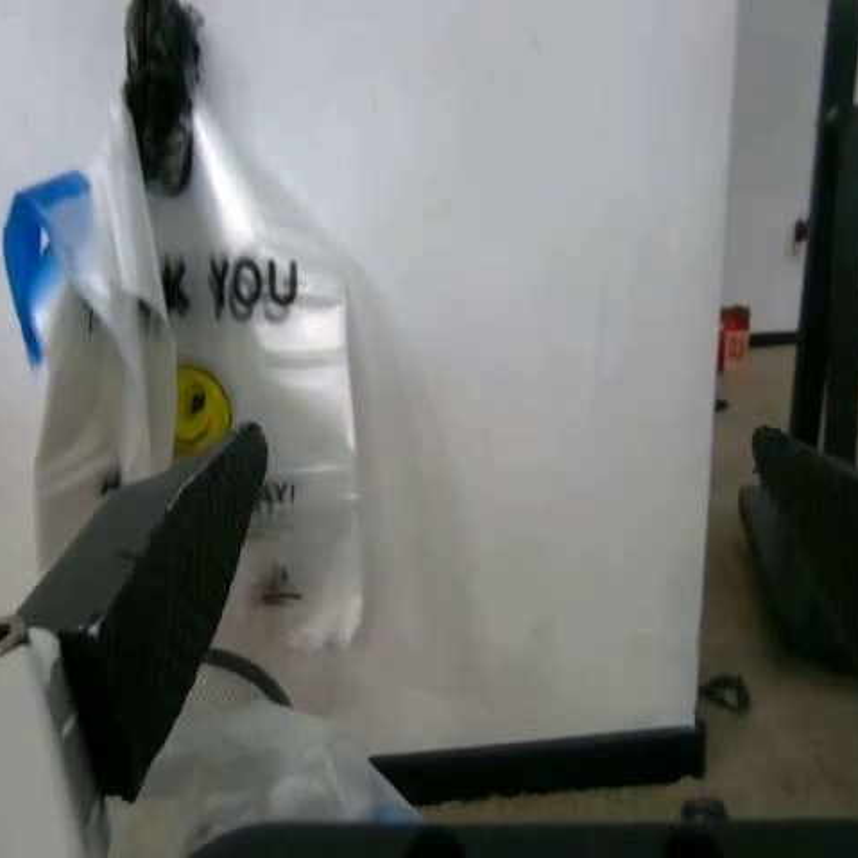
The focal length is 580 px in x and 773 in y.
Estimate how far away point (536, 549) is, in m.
0.606
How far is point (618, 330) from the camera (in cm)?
56.8
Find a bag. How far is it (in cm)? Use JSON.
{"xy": [151, 289], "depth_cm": 43.8}
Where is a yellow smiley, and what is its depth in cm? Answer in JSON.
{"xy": [203, 402], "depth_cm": 51.7}
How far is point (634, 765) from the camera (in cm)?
65.6
